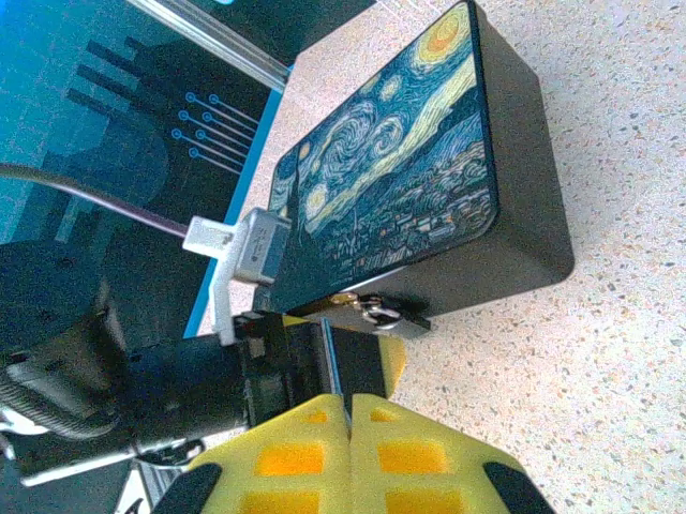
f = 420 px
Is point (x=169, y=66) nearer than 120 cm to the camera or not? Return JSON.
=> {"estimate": true}
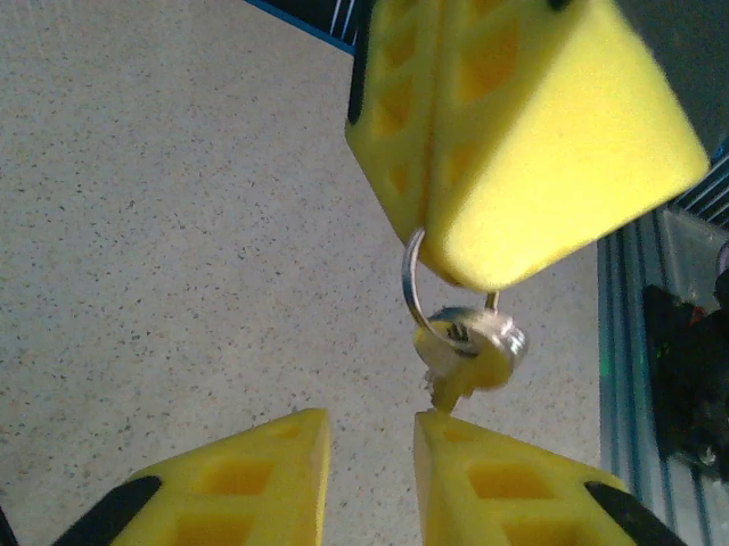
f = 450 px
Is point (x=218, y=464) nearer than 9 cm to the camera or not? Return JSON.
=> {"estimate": true}
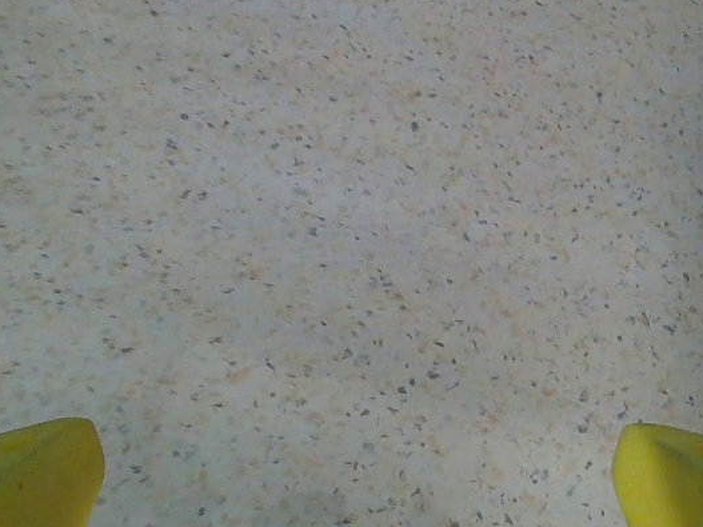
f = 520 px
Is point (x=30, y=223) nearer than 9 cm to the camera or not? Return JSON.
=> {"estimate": false}
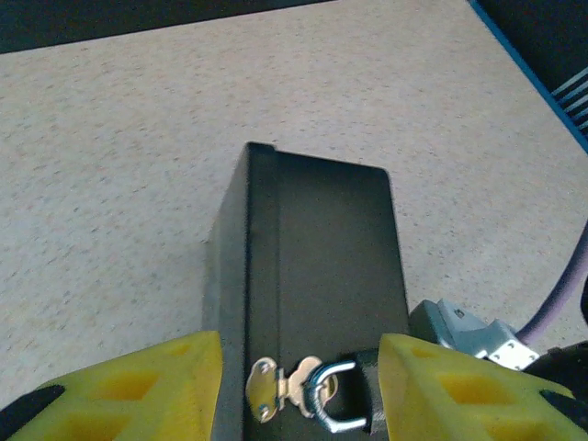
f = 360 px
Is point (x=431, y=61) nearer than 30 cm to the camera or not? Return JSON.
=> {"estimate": false}
